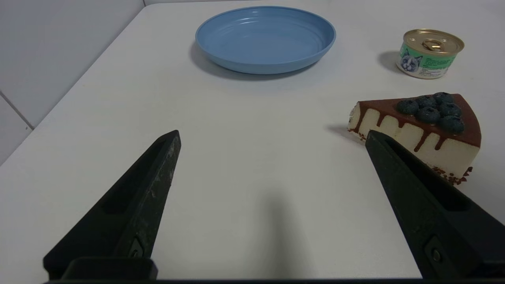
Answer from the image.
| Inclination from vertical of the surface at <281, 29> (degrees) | 83 |
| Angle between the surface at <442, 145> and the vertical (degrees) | 4 |
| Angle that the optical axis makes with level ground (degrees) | 45 |
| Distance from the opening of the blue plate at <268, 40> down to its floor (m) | 0.022 |
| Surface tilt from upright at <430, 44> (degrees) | 88 |
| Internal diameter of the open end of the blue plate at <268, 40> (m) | 0.185 |
